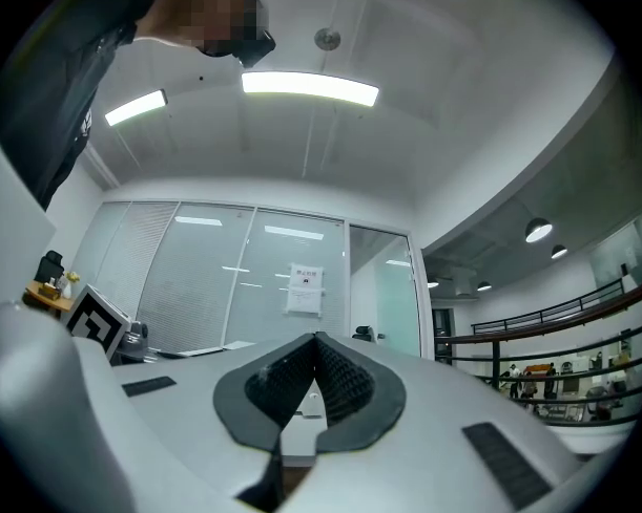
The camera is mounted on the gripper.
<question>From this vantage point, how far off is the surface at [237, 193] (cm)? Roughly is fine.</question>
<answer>181 centimeters</answer>
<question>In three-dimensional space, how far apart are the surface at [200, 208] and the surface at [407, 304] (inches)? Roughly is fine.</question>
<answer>112 inches</answer>
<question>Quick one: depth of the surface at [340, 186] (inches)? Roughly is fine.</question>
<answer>85 inches</answer>
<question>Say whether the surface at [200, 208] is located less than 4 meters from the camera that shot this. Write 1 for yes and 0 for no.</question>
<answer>1</answer>
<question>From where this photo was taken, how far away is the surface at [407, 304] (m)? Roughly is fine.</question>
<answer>1.81 meters</answer>
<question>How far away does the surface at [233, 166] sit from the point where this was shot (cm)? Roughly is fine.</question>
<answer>201 centimeters</answer>
